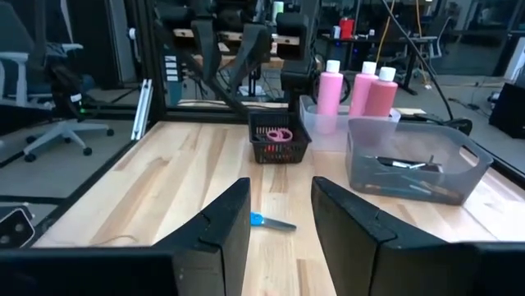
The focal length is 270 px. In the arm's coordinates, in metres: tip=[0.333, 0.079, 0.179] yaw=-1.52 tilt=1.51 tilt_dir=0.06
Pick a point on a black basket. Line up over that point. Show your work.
Black basket: at (279, 144)
Spot straight below the gripper: below the picture
Gap right in the picture ~ 0.017 m
Gap up in the picture ~ 0.350 m
Picture right, in the arm's axes = (cos(yaw), sin(yaw)) = (cos(-1.52), sin(-1.52)) = (0.051, -0.999)
Picture up, in the arm's axes = (-sin(yaw), cos(yaw)) = (0.999, 0.051)
Move = gap right * picture right + gap up * picture up = 0.017 * (0.051, -0.999) + 0.350 * (0.999, 0.051) = (0.351, 0.001) m
Goal = tip + move = (0.333, 0.079) + (0.351, 0.001) = (0.684, 0.080) m
Length of the move = sqrt(0.351**2 + 0.001**2) = 0.351 m
Lined up before the move (within 0.02 m)? 0.351 >= 0.02, so no
